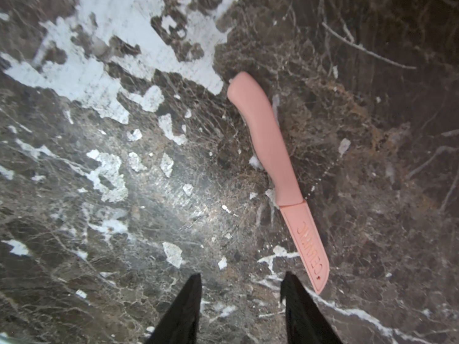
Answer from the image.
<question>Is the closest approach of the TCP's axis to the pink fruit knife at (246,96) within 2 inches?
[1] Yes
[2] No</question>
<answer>2</answer>
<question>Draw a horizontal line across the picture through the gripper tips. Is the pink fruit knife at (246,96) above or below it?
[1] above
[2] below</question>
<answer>1</answer>
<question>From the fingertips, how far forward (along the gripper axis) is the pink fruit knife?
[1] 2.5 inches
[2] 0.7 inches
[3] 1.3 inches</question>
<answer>1</answer>
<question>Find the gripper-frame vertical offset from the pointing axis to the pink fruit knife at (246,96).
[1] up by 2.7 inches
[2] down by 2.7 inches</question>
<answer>1</answer>
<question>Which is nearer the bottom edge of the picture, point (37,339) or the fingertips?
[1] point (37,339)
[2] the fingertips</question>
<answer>1</answer>
